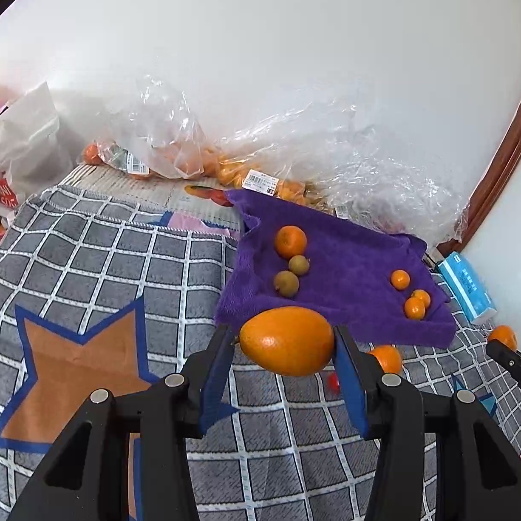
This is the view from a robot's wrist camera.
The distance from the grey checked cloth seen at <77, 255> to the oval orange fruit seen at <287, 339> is 23.6cm.
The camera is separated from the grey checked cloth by 20.5cm.
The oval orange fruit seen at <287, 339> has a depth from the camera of 10.3cm.
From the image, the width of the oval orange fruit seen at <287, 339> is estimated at 4.1cm.
